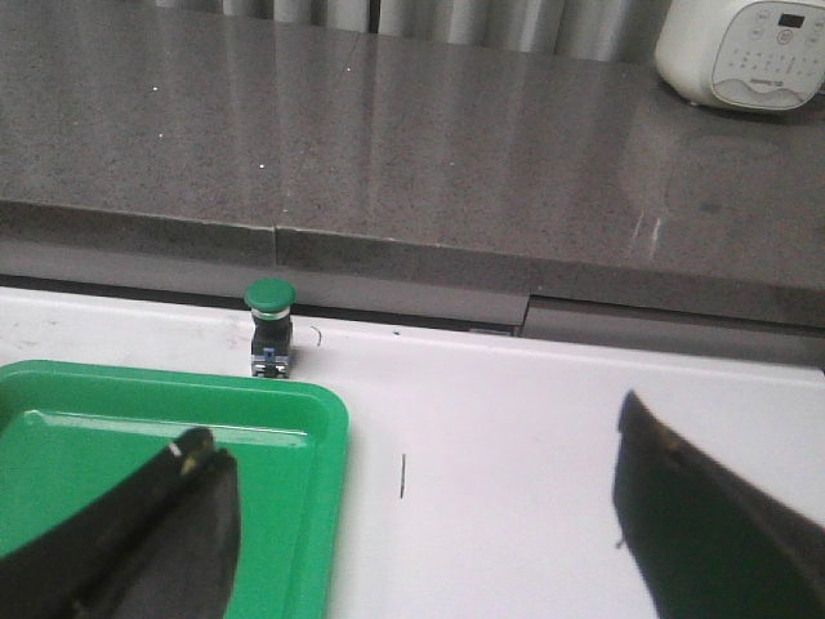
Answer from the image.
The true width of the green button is 0.04 metres.
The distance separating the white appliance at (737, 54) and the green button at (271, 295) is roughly 0.68 metres.
